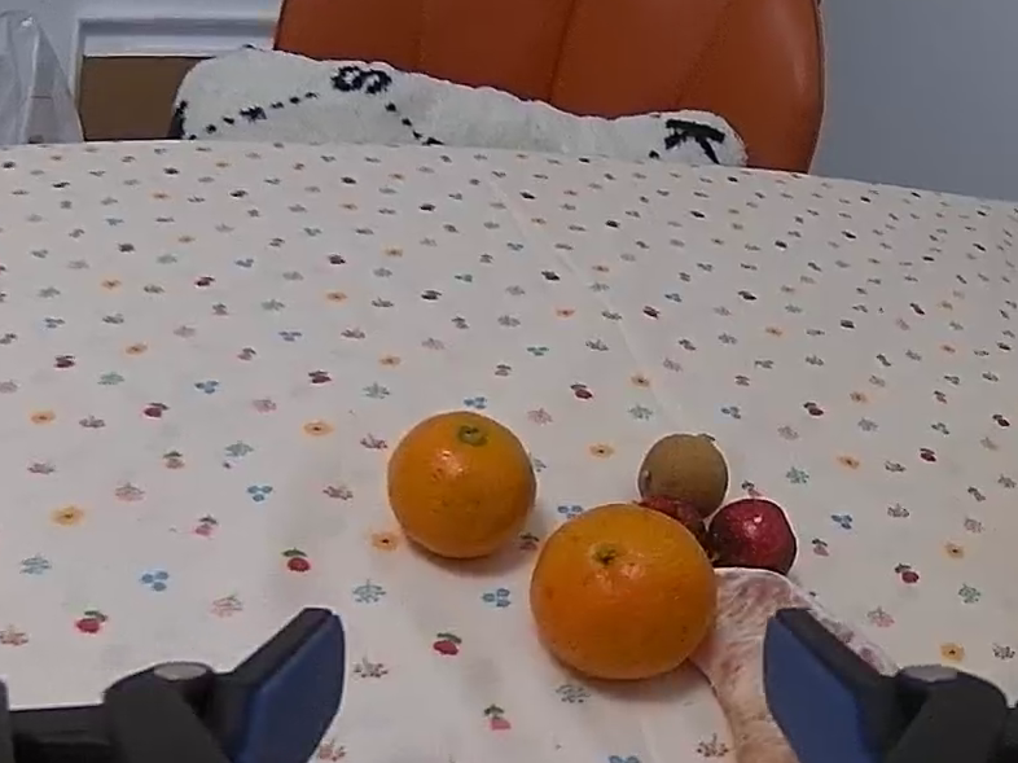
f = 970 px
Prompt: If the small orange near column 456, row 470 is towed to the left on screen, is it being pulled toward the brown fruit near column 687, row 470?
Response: no

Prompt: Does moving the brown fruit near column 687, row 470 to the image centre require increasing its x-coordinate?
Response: no

